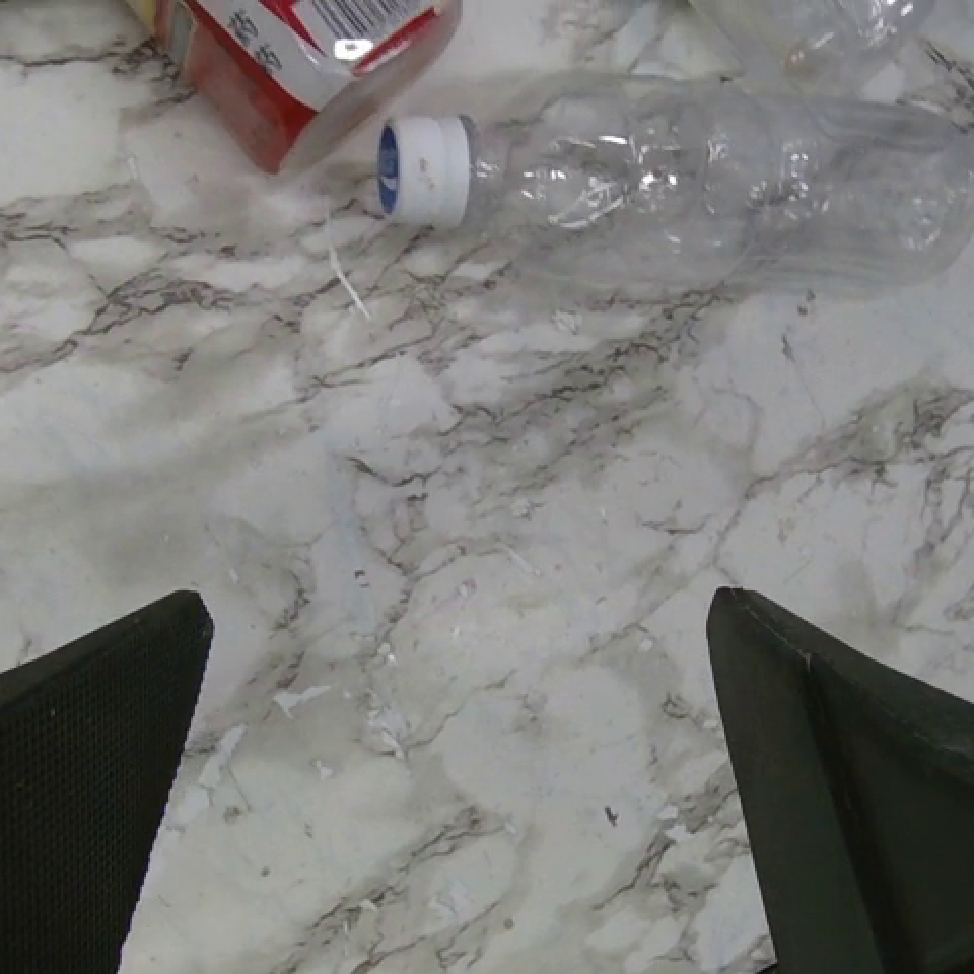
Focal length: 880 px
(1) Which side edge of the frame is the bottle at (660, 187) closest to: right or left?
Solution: Right.
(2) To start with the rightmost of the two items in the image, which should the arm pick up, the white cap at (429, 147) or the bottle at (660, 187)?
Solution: The bottle.
